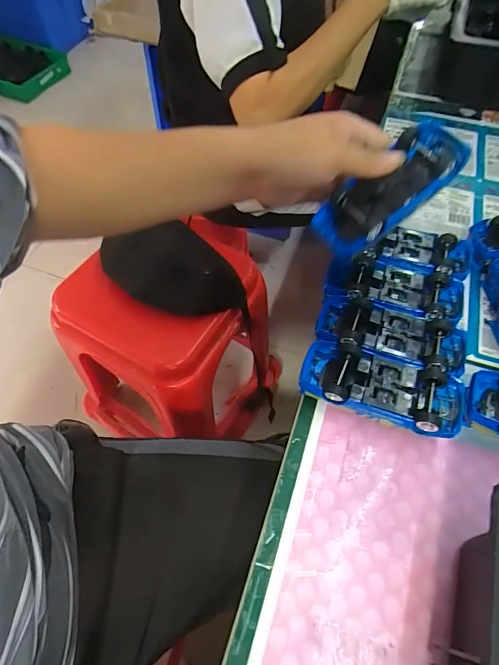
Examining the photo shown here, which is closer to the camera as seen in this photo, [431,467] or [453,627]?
[453,627]

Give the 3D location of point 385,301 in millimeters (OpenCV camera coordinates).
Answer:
(132, -30, 378)

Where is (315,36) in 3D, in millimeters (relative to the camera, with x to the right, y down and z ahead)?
(91, -411, 542)

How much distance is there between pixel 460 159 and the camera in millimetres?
322

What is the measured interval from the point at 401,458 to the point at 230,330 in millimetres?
396

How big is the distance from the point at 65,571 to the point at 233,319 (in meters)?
0.429

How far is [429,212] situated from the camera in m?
0.507

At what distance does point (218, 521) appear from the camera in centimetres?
44.4

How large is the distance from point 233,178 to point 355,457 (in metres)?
0.257

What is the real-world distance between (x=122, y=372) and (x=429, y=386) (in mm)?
480

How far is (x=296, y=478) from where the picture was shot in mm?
321

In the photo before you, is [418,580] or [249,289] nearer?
[418,580]

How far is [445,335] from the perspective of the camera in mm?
363

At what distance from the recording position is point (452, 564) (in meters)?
0.292

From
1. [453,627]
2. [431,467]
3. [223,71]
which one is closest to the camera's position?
[453,627]

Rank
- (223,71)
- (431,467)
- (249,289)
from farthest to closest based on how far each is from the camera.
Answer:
(249,289) → (223,71) → (431,467)

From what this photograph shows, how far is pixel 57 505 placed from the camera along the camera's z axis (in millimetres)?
371

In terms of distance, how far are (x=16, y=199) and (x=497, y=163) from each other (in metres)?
0.639

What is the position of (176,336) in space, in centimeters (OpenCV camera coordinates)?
(-11.6, 0.6, 61.9)

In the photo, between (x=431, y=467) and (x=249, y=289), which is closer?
(x=431, y=467)

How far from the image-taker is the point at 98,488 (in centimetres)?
41.6

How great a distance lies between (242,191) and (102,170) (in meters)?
0.122

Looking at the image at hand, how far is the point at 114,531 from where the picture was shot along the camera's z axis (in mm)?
413
